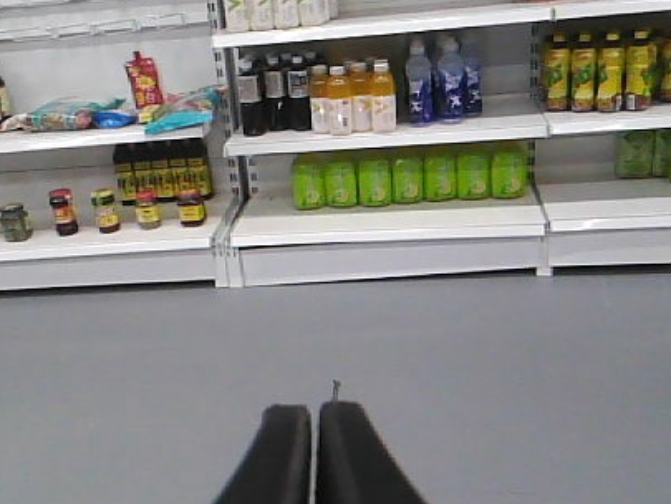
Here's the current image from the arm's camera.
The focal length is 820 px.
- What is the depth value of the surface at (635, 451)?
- 1.56 meters
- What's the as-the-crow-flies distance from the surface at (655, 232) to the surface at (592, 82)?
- 0.43 meters
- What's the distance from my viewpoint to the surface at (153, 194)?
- 2.47 meters
